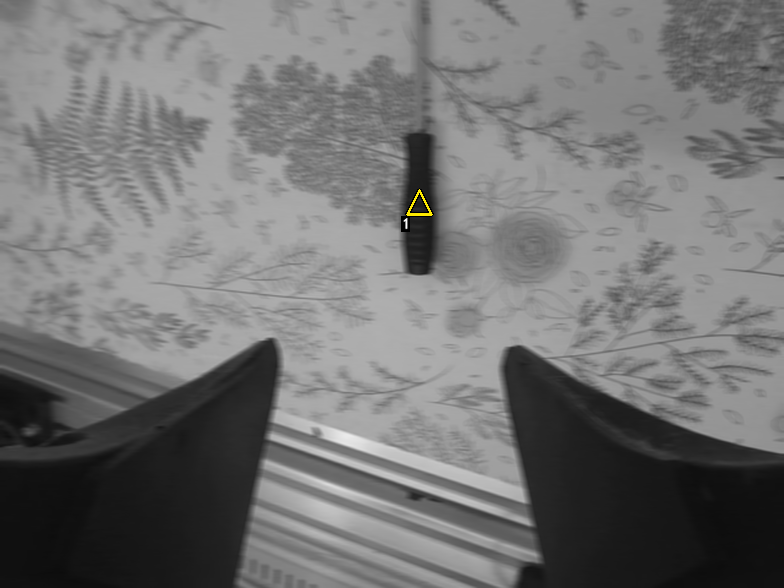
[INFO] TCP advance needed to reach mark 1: 12 cm
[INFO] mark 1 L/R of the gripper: Right
